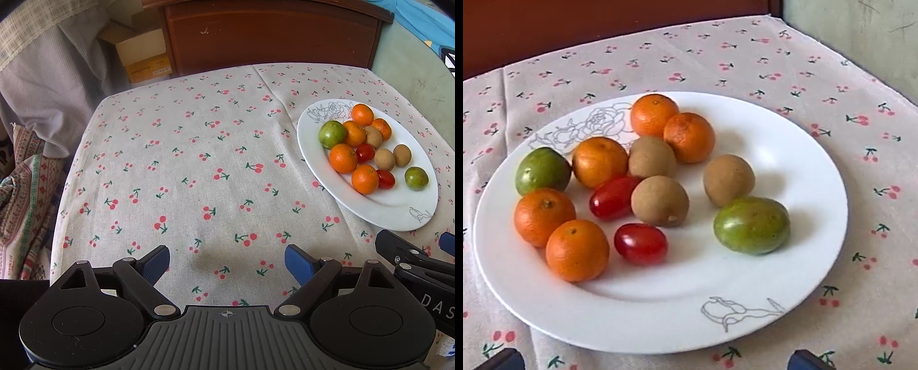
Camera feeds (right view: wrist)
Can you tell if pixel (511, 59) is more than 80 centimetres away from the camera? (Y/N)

N

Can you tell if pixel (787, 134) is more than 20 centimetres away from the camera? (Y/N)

Y

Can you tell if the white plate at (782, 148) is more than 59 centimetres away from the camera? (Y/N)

N

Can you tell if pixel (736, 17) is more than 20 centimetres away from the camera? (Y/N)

Y

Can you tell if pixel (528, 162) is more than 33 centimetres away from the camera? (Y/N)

N

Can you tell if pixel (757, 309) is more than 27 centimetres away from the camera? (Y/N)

N

